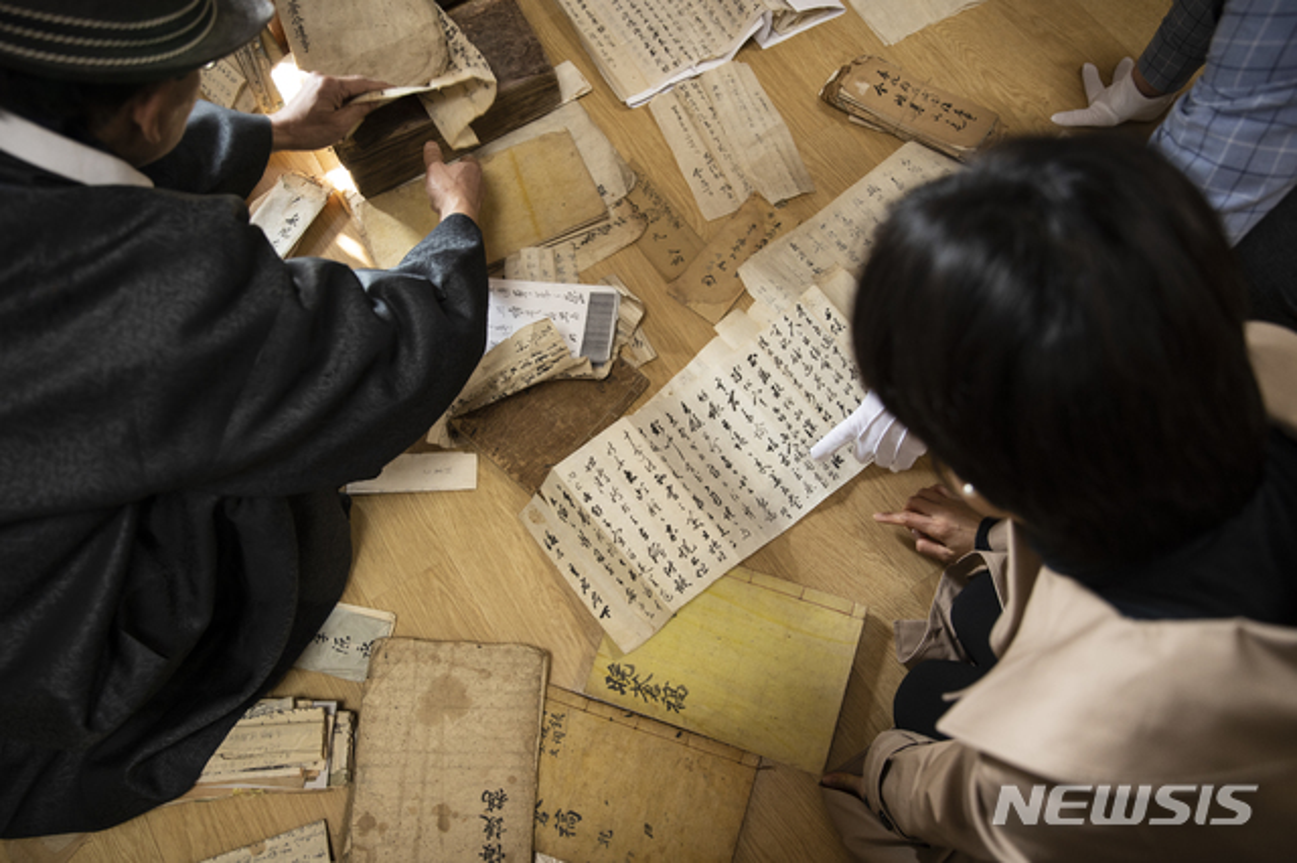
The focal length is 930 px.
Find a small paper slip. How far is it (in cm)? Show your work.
Location: (560, 308)
Edges: (489, 302), (615, 323)
Size in the image = √((615 - 489)² + (323 - 302)²) = 128 px
Actual size ≈ 15.5 cm
Depth = focal length × actual size / size in the image = 930 × 15.5 / 128 = 112.6 cm
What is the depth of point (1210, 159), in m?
0.960
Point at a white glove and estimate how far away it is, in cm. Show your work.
Location: (1113, 100)
Edges: (1050, 118), (1174, 94)
Size in the image = √((1174 - 1050)² + (118 - 94)²) = 126 px
Actual size ≈ 16.7 cm
Depth = focal length × actual size / size in the image = 930 × 16.7 / 126 = 123.3 cm
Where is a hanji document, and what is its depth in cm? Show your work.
Location: (700, 471)
Edges: (574, 588), (846, 337)
Size in the image = √((846 - 574)² + (588 - 337)²) = 370 px
Actual size ≈ 43.4 cm
Depth = focal length × actual size / size in the image = 930 × 43.4 / 370 = 109.1 cm
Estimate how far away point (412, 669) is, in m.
1.037
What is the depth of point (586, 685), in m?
1.040
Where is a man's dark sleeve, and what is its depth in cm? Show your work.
Location: (349, 365)
Edges: (207, 487), (483, 252)
Size in the image = √((483 - 207)² + (487 - 252)²) = 362 px
Actual size ≈ 33.5 cm
Depth = focal length × actual size / size in the image = 930 × 33.5 / 362 = 86.1 cm
